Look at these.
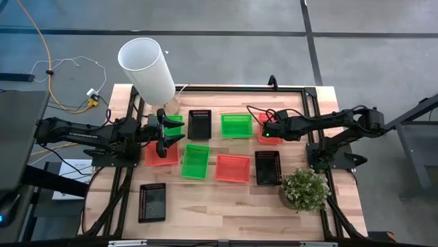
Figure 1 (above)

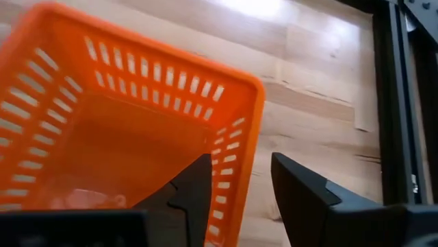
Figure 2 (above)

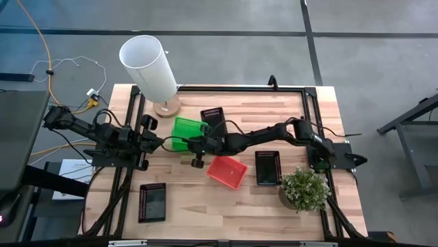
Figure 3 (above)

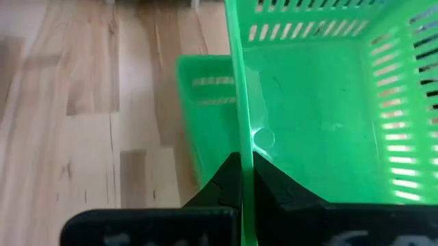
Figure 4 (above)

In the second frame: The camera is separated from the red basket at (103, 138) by 14.0 centimeters.
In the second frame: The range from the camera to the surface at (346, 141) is 18.8 centimeters.
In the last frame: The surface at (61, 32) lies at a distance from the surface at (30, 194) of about 15.1 centimeters.
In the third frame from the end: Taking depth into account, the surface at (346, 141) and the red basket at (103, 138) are 18.7 centimeters apart.
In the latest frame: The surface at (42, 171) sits 15.3 centimeters from the camera.
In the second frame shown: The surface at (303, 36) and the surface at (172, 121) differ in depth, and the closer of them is the surface at (172, 121).
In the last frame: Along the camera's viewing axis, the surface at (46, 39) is 20.4 centimeters out.
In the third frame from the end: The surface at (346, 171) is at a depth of 17.9 centimeters.
